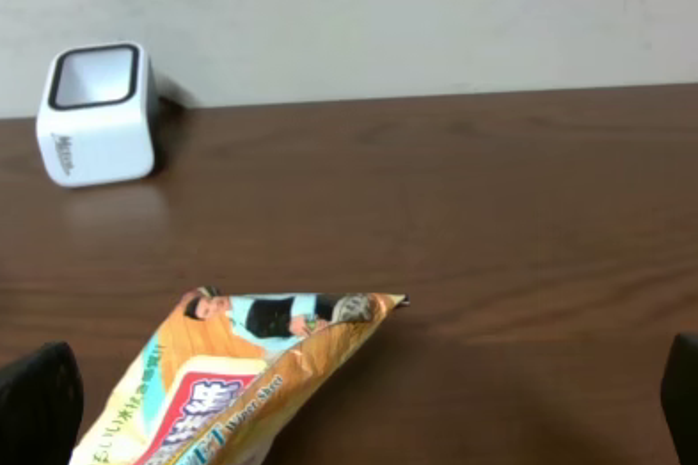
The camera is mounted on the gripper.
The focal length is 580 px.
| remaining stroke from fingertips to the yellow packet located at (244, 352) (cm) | 12.8 |
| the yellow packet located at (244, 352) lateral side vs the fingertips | left |
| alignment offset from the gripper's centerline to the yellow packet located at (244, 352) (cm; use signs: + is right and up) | [-5.3, -10.2] |
